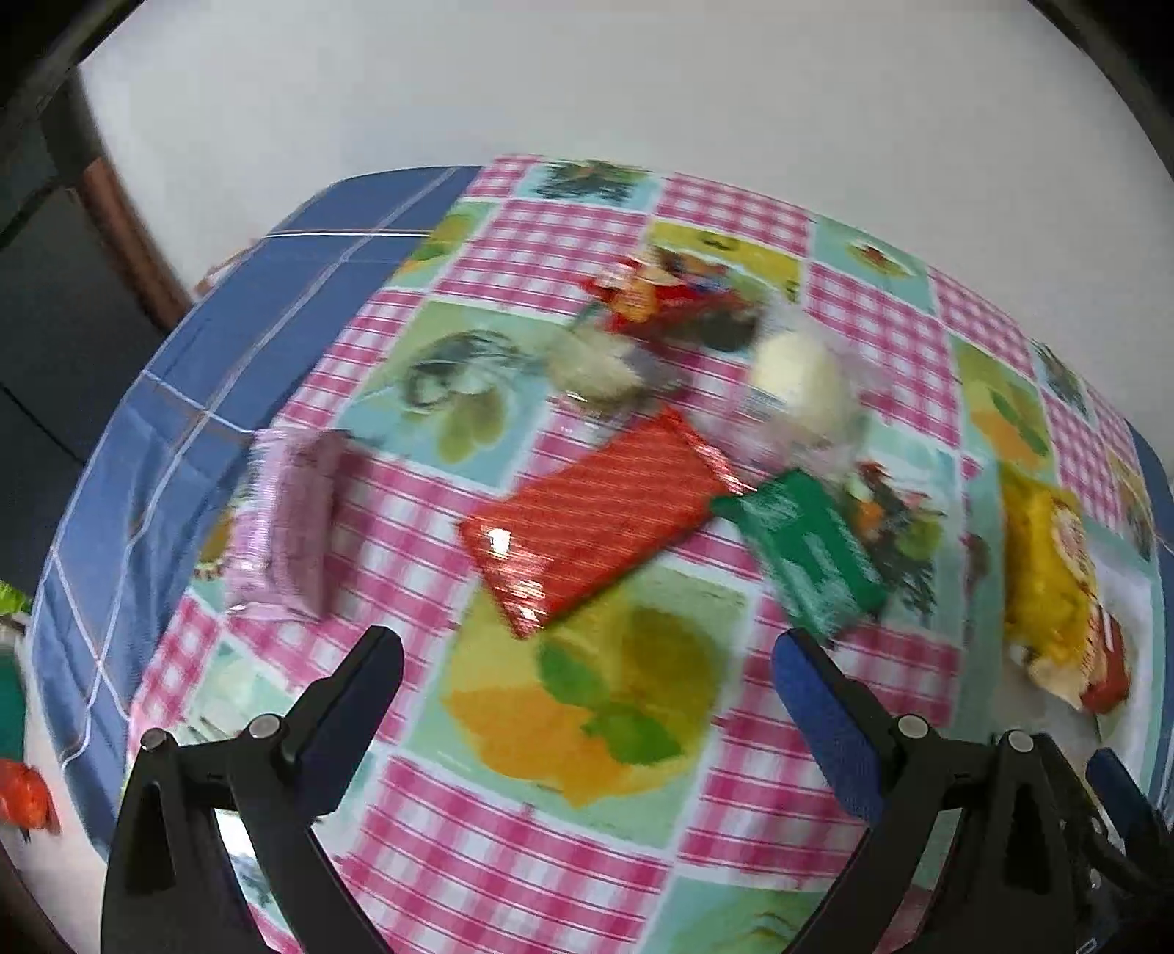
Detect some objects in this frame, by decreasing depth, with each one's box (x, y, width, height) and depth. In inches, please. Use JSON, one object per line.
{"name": "clear plastic wrapped bun", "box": [547, 324, 134, 94], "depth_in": 8.4}
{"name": "red snack packet", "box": [583, 255, 125, 83], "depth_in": 7.9}
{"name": "red foil snack bar", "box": [583, 247, 180, 104], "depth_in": 7.9}
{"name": "red snack packet", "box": [459, 407, 286, 231], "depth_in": 7.3}
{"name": "clear plastic wrapped bun", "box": [730, 299, 158, 183], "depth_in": 7.2}
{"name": "pink snack packet", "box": [224, 428, 122, 194], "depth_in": 6.4}
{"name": "green snack packet", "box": [711, 470, 177, 172], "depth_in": 6.3}
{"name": "checkered fruit tablecloth", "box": [130, 156, 1019, 798], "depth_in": 5.4}

